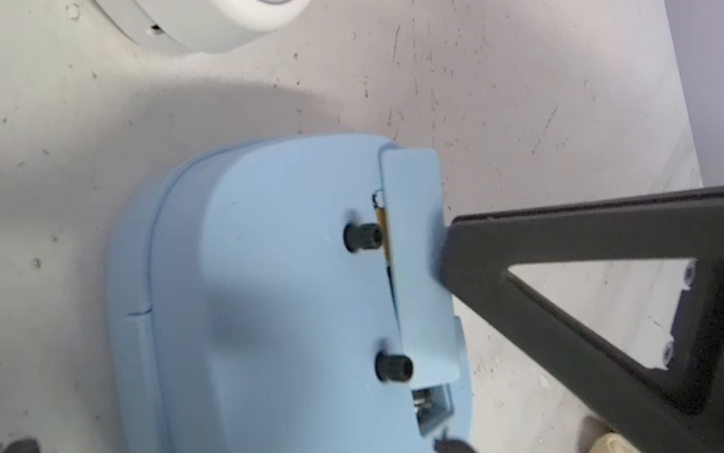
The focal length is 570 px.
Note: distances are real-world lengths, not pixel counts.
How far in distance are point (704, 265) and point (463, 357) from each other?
0.061 m

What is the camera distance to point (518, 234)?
149 mm

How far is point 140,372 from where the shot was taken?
0.382ft

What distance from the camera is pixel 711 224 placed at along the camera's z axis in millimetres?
131

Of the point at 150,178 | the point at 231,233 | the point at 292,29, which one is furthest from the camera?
the point at 292,29

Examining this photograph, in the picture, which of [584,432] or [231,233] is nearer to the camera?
[231,233]

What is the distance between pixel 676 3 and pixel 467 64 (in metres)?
0.533

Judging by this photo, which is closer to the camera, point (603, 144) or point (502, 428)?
point (502, 428)

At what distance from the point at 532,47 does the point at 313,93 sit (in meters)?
0.203

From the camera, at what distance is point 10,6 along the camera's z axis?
114 mm

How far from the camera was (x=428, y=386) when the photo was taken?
0.517ft

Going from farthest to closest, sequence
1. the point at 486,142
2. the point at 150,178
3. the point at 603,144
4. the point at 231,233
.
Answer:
the point at 603,144 > the point at 486,142 > the point at 150,178 > the point at 231,233

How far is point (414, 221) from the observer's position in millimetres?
159

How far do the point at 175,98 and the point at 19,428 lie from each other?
3.31 inches

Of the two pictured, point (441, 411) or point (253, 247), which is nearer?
point (253, 247)

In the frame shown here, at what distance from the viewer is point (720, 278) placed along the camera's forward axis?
0.464 feet

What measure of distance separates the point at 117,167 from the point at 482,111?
20.1 centimetres

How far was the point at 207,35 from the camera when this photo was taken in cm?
12.7

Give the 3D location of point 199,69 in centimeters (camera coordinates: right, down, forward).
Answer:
(-4.8, -4.3, 15.7)

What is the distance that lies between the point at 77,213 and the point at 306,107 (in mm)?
90

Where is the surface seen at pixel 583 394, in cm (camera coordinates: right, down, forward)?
(4.7, 3.4, 14.4)

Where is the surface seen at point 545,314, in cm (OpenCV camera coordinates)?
(4.1, 1.8, 14.8)

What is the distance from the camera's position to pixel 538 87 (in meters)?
0.350
